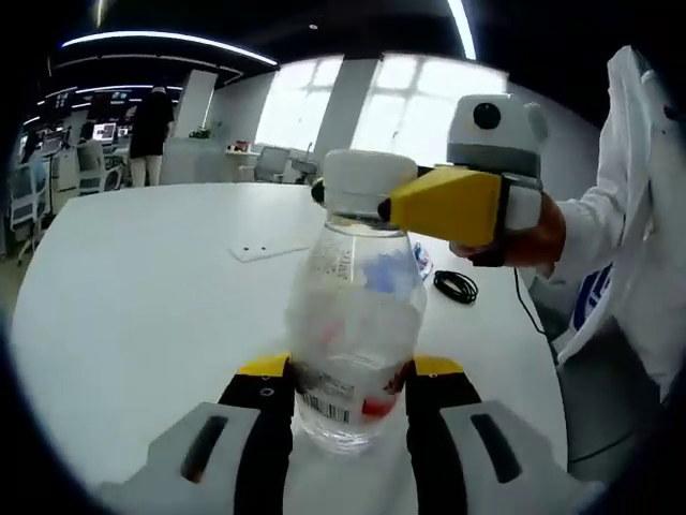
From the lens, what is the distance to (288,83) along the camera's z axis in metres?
3.19

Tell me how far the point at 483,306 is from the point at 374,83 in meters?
3.15

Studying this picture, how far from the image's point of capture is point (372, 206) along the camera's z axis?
2.63 inches

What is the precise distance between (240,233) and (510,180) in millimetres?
450

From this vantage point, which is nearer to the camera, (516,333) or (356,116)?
(516,333)

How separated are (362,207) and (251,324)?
0.21 m

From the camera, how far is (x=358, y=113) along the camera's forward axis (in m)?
2.58

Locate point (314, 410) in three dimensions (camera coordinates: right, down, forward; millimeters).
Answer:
(-18, 80, 95)

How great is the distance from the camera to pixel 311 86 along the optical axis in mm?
2967

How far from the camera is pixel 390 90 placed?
7.684 ft

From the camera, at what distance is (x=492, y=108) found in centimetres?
11.3

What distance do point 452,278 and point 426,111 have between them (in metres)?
2.53

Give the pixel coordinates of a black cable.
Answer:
(457,284)

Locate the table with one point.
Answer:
(150, 290)

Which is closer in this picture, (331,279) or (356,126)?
(331,279)

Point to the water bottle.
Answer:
[356, 322]

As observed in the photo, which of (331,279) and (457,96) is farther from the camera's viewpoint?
(457,96)

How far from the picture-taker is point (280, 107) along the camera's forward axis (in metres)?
3.40

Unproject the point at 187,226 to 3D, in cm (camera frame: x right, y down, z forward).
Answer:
(-33.3, -5.8, 37.3)

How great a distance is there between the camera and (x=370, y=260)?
0.07 meters
